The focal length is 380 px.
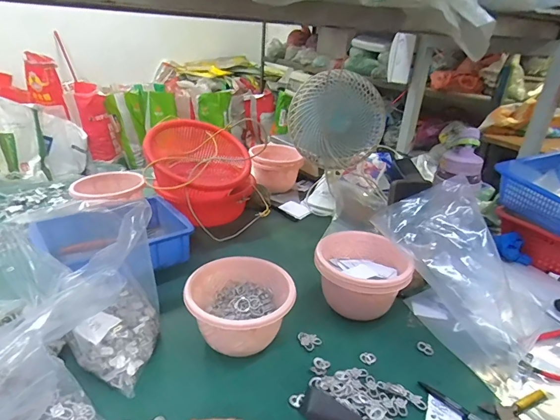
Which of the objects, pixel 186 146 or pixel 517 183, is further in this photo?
pixel 186 146

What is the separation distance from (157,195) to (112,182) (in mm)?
120

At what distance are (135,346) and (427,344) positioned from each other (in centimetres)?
41.8

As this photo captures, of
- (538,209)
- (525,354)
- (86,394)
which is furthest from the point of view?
(538,209)

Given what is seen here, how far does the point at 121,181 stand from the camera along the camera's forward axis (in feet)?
2.82

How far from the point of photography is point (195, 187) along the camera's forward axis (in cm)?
77.6

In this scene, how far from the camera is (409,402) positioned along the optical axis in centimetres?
47.0

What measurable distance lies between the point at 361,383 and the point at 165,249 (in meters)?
0.40

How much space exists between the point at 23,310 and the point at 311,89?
663 millimetres

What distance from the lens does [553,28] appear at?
0.69 metres

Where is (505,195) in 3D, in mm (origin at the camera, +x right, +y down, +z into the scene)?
(479, -30, 799)

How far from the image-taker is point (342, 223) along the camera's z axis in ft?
2.97

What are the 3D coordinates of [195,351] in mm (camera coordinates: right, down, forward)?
(-116, 194, 515)

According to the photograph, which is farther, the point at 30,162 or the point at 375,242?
the point at 30,162

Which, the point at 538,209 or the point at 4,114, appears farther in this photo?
the point at 4,114

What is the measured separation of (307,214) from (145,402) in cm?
58.7

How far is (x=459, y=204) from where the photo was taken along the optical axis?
0.62 m

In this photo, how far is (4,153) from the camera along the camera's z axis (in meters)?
2.19

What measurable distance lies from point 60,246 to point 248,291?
368 millimetres

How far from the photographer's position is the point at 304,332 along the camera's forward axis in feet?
1.84

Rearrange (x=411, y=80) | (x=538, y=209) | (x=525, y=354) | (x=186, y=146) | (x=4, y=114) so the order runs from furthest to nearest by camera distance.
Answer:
(x=4, y=114) → (x=411, y=80) → (x=186, y=146) → (x=538, y=209) → (x=525, y=354)

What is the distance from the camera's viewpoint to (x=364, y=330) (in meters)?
0.59

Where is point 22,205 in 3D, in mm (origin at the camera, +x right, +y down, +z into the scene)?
(-587, -11, 856)
